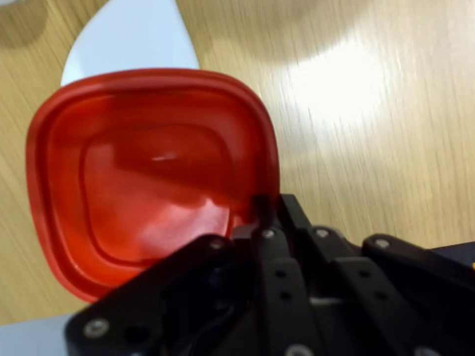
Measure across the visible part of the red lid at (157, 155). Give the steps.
True span ≈ 12.5 cm
Endpoints: (32, 216), (263, 105)
Apparent span = sqrt((263 - 32)^2 + (216 - 105)^2) = 256 px
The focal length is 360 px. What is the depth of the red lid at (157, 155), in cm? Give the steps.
Distance = focal length * true span / apparent span = 360 * 12.5 / 256 = 17.6 cm
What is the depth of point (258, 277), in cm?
9.7
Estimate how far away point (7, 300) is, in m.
0.569
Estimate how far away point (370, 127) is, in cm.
38.4
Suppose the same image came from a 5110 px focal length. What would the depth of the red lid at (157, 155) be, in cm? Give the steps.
Distance = focal length * true span / apparent span = 5110 * 12.5 / 256 = 249.5 cm
